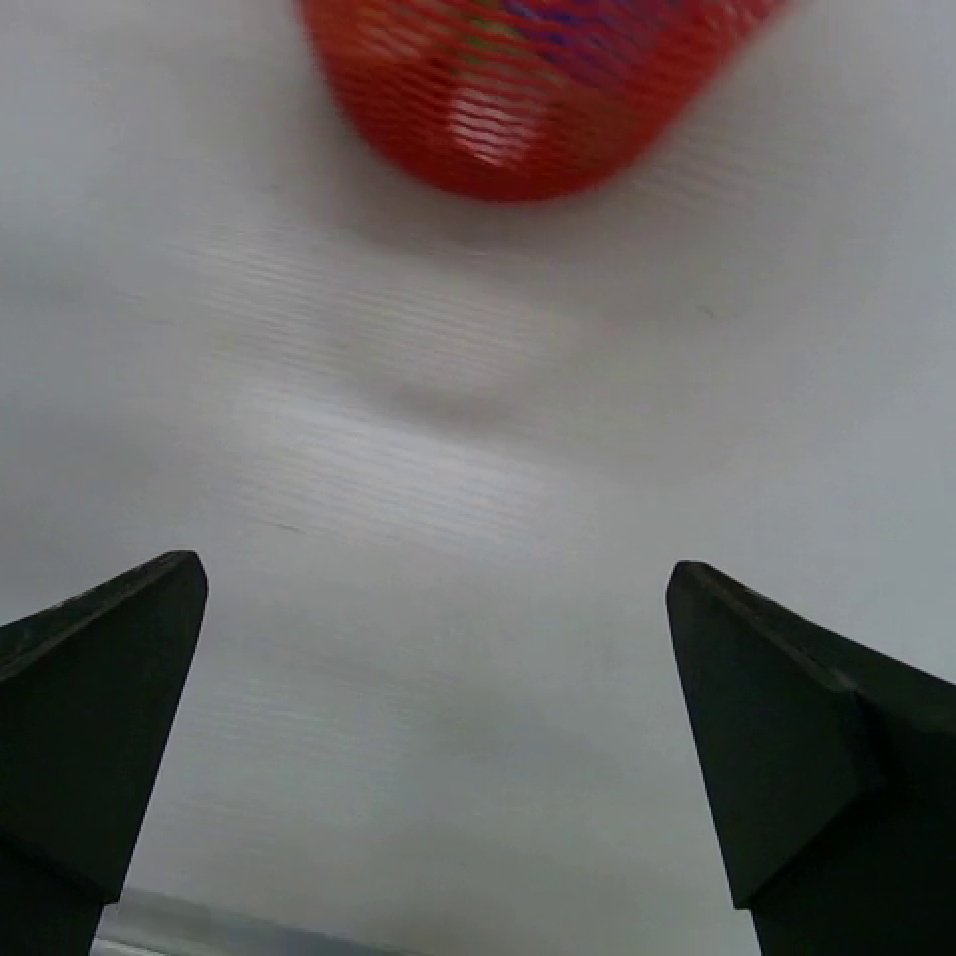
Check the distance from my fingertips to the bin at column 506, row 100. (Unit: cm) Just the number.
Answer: 21.2
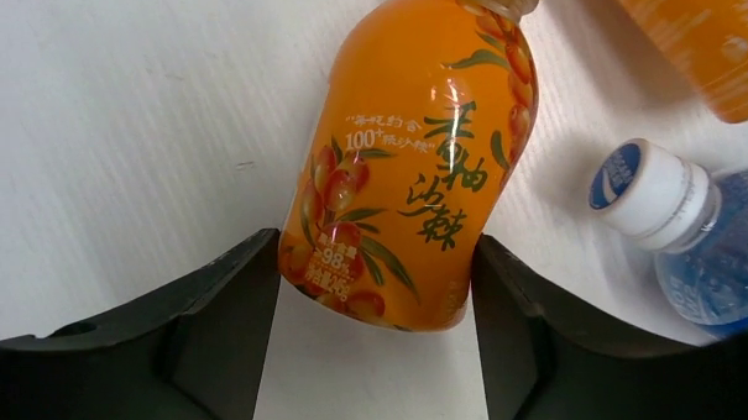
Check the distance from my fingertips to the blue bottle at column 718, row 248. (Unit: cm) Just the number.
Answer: 10.8
